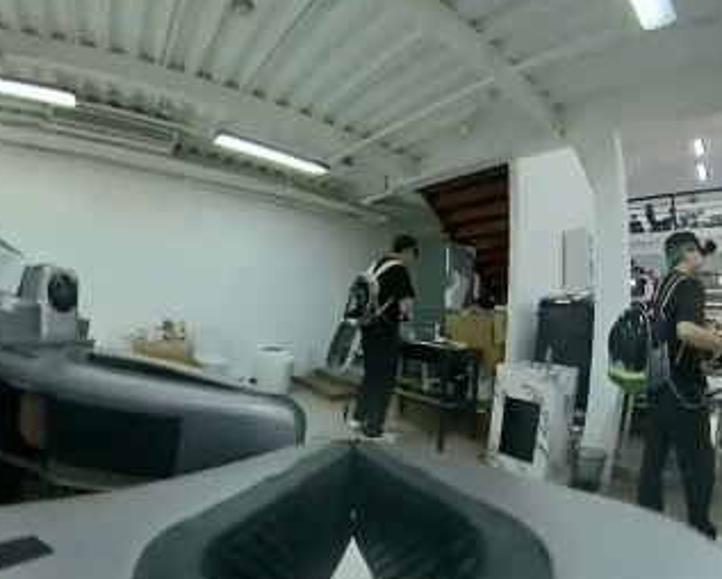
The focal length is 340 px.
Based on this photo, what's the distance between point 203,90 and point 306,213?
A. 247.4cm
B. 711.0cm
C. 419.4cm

A. 247.4cm

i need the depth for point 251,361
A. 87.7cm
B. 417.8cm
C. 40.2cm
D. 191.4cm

B. 417.8cm

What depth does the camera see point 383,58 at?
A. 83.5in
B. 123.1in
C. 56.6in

A. 83.5in

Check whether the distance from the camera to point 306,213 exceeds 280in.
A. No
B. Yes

A. No

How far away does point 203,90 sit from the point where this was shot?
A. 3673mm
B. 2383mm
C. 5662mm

B. 2383mm

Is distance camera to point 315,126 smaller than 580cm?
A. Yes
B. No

A. Yes

